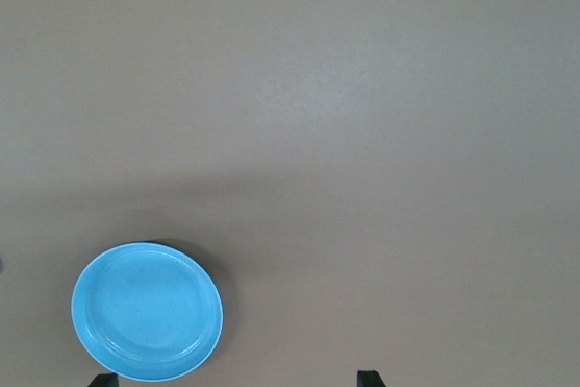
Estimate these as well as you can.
the blue plate seen at (148,309) physical width (cm) = 20
